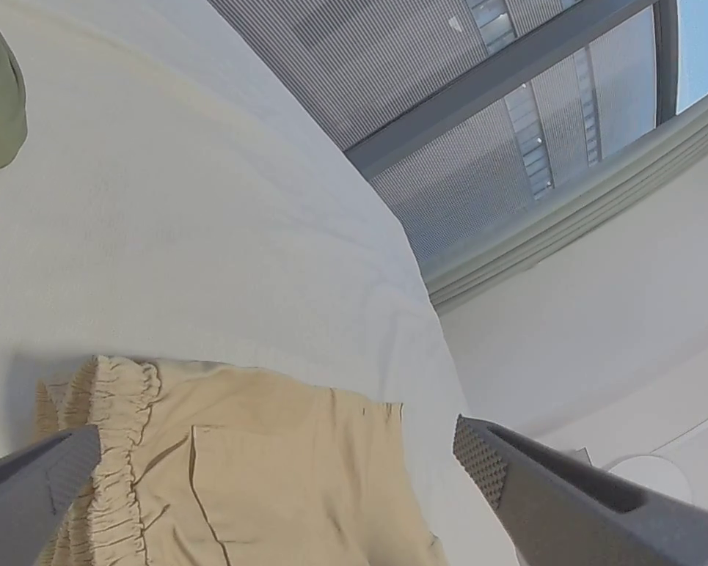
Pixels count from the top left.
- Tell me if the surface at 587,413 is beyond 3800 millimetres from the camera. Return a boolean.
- False
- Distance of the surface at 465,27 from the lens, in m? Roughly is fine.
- 1.21 metres.
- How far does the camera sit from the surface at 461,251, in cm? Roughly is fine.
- 189 centimetres.
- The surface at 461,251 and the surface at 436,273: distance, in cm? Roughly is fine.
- 16 centimetres.
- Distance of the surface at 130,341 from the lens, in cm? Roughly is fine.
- 22 centimetres.
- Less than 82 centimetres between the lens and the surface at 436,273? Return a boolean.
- False
